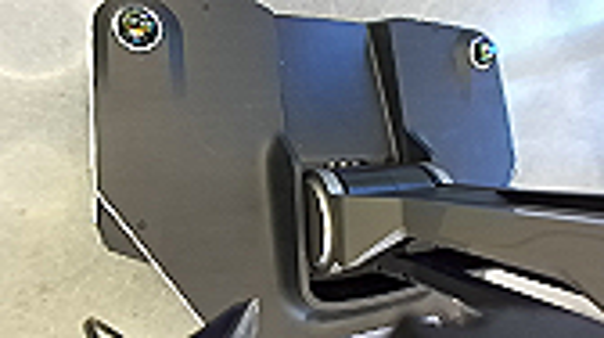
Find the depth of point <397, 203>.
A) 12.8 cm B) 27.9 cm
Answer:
B) 27.9 cm
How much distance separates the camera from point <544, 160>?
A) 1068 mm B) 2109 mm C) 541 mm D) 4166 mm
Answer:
A) 1068 mm
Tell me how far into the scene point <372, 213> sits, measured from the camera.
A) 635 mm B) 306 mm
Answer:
B) 306 mm
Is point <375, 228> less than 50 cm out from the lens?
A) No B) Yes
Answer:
B) Yes
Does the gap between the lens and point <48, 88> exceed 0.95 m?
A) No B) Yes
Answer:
A) No
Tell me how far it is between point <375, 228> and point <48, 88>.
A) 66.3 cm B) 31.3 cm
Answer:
A) 66.3 cm
